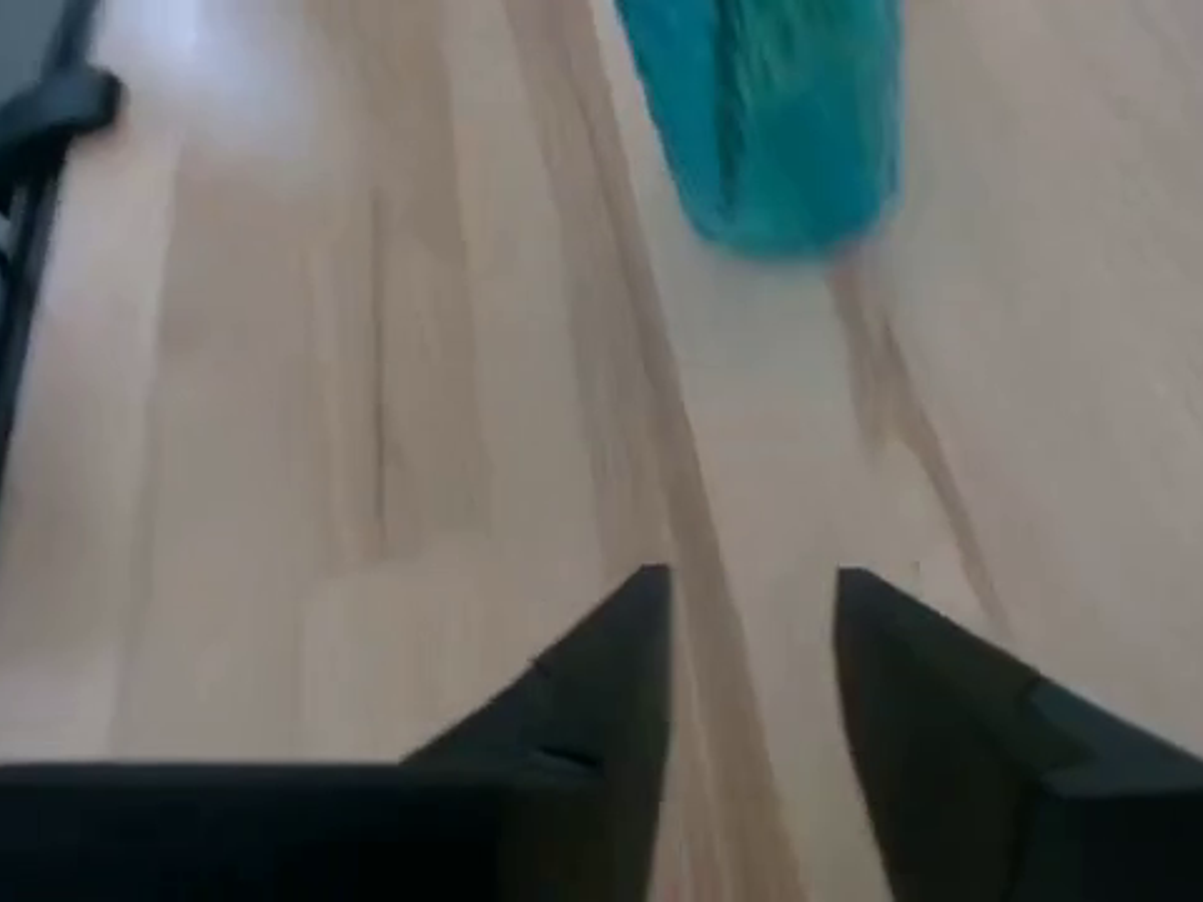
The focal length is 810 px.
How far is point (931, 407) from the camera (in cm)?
16.4
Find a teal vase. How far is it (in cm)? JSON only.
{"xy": [770, 73], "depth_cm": 14.7}
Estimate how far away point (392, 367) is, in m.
0.199
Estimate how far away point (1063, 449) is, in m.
0.154
